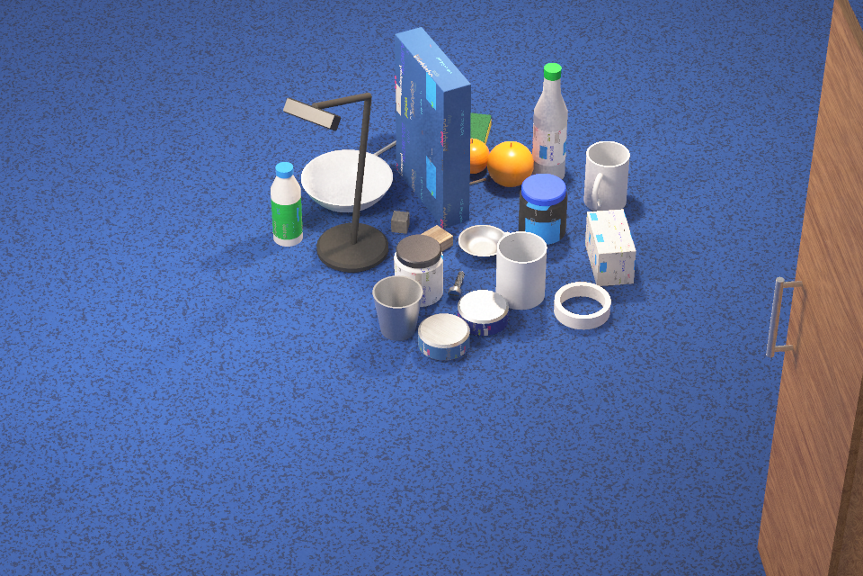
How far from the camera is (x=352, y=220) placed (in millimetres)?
3754

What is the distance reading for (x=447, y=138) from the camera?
3.713 metres

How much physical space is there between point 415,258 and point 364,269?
0.152m

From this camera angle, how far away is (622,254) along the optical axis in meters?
3.677

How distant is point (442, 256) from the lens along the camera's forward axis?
3651 millimetres

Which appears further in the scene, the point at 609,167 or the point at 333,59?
the point at 333,59

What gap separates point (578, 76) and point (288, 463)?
45.65 inches

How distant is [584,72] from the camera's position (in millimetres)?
4201

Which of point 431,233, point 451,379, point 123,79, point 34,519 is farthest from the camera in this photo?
point 123,79

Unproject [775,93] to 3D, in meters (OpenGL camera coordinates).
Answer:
(0.651, 0.369, -4.149)

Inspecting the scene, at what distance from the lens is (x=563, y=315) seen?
143.00 inches

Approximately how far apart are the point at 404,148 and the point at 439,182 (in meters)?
0.144

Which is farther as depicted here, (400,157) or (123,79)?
(123,79)

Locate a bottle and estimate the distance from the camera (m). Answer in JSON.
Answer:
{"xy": [550, 126], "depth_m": 3.852}

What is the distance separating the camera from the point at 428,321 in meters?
3.595

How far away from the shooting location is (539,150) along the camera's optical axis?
3894 millimetres

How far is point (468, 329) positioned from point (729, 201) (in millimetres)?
606

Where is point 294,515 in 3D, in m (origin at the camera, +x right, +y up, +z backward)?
(-0.207, -0.343, -3.311)
